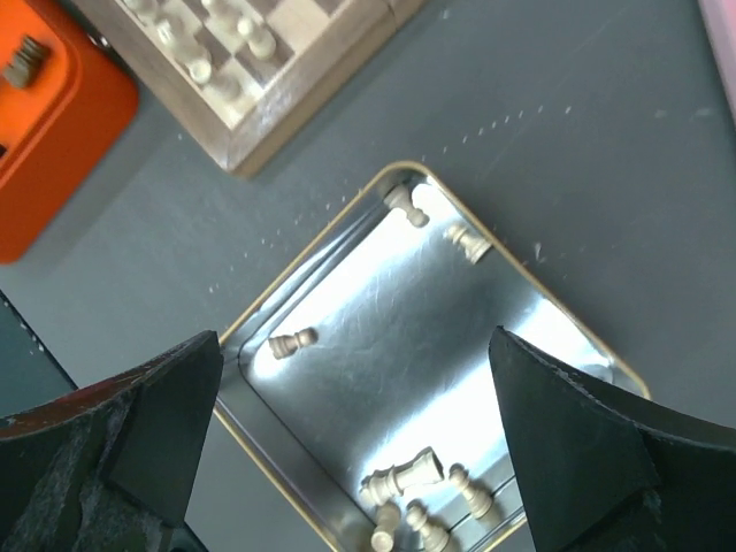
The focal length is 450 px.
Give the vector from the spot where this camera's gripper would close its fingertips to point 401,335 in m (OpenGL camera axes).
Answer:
(0.026, -0.016, -0.142)

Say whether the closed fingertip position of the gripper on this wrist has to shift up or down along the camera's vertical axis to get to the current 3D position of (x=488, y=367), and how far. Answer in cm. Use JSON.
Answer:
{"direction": "down", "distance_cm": 3.5}

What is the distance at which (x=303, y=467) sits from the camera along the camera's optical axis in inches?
11.92

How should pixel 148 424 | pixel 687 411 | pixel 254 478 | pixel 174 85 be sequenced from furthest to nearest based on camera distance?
pixel 254 478 → pixel 174 85 → pixel 687 411 → pixel 148 424

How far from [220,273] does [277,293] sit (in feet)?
0.185

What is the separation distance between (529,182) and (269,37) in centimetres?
18.3

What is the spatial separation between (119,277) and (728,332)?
40.2cm

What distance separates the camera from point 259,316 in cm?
29.3

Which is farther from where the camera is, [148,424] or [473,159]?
[473,159]

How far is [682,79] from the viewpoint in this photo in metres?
0.260

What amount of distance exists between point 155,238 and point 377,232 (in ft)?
0.539

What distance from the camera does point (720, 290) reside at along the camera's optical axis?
25.9 centimetres

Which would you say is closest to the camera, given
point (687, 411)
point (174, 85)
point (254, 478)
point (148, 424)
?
point (148, 424)

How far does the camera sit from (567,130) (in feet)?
0.893

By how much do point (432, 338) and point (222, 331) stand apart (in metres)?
0.147

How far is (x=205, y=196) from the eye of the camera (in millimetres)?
318

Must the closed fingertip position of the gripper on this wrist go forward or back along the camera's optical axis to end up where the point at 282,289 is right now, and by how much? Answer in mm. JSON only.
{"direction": "forward", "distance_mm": 140}

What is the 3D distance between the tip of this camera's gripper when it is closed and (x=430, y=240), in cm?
15.0

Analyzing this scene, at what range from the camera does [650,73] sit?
263 millimetres

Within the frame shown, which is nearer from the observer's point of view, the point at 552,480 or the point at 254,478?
the point at 552,480

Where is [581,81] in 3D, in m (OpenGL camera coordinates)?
(0.129, 0.120, -0.270)

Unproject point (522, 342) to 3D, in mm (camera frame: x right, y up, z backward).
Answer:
(45, -18, -132)

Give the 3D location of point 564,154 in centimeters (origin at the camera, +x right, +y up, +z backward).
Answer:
(12.0, 7.6, -27.3)

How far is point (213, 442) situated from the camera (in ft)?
1.055

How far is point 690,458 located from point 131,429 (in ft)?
0.316

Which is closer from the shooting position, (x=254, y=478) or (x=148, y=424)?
(x=148, y=424)

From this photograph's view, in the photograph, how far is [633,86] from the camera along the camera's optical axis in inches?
10.42
